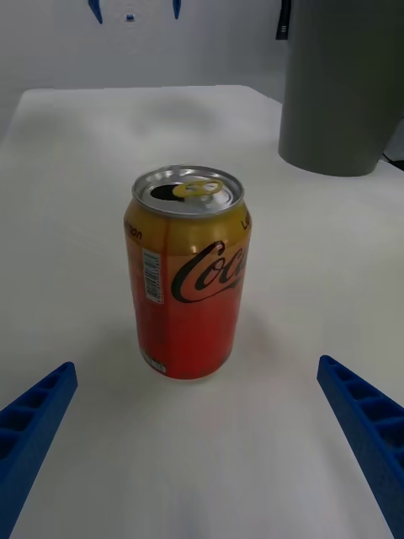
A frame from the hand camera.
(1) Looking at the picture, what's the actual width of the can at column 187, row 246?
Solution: around 0.062 meters
